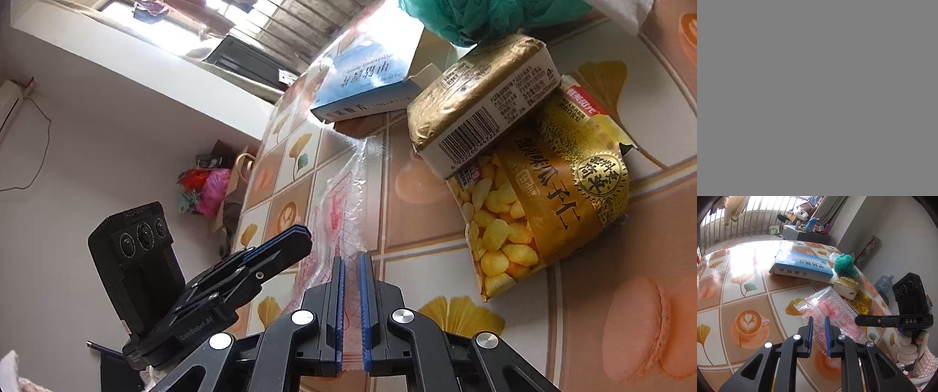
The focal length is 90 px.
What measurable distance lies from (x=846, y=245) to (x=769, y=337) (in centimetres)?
151.4

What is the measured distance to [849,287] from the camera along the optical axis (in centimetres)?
18.8

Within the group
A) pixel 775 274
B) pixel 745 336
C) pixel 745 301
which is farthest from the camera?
pixel 775 274

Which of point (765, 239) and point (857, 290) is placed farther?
point (765, 239)

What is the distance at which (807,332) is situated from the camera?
0.087 metres

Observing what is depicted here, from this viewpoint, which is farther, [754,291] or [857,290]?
[857,290]

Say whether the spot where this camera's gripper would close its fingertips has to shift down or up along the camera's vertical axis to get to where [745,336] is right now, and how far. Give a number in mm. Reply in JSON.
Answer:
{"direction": "down", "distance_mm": 20}

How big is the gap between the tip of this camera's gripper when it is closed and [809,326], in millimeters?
36

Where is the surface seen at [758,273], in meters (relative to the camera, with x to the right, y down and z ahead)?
(-0.127, -0.051, 0.166)

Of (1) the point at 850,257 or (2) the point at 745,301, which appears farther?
(1) the point at 850,257

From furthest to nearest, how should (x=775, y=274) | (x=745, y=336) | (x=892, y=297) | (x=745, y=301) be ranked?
(x=892, y=297) → (x=775, y=274) → (x=745, y=301) → (x=745, y=336)

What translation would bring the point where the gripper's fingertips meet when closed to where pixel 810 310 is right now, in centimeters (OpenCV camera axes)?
(-0.9, -1.6, 0.5)

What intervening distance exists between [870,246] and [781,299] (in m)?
1.589

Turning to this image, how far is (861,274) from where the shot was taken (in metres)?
0.367

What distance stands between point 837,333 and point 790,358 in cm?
5.1

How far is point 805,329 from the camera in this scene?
0.093m

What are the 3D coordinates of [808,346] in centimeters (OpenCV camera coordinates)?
(-0.7, 4.1, 7.0)

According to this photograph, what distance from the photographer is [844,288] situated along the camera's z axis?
194 mm

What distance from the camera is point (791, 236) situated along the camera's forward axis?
82.5cm

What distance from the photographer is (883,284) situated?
112.2 cm

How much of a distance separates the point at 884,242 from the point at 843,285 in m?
1.639

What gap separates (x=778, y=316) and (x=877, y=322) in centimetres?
15.4

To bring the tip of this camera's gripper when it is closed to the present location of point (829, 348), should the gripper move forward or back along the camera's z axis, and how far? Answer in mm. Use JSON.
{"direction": "back", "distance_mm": 65}

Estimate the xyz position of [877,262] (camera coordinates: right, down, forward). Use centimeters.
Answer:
(104.2, -61.0, 128.2)

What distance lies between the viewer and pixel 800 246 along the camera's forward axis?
315 mm

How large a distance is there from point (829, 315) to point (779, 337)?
0.079 meters

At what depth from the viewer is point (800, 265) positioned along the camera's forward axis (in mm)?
180
